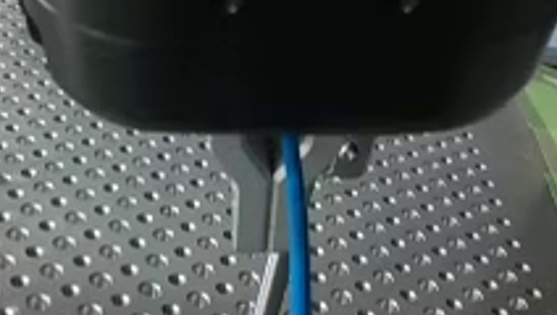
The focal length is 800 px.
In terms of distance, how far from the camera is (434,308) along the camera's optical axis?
0.347 meters

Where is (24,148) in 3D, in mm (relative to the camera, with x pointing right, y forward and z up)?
(-127, 391, 5)

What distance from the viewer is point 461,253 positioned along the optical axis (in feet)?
1.284

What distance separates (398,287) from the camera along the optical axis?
1.164ft

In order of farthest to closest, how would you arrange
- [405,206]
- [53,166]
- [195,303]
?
[405,206], [53,166], [195,303]

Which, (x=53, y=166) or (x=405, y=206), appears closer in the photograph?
(x=53, y=166)

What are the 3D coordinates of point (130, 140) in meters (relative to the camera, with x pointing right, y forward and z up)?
(-0.079, 0.420, 0.009)

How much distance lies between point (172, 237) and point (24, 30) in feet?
0.790

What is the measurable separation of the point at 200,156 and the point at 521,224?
0.561 feet

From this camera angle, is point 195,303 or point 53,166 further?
point 53,166

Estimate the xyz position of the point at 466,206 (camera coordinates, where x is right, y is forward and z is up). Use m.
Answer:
(0.099, 0.433, -0.026)

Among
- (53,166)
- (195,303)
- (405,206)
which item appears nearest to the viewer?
(195,303)

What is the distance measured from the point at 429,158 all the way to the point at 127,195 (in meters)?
0.189

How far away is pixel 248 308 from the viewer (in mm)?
322

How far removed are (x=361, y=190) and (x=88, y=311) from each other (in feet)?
0.577

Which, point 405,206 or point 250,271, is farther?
point 405,206

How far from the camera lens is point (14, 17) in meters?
0.538

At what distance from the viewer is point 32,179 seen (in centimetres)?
36.7

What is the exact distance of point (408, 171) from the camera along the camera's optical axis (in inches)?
17.93

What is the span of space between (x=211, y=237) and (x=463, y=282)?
0.116 m

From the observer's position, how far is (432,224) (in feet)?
1.343

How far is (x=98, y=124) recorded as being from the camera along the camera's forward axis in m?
0.428

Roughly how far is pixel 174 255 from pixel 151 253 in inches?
0.40
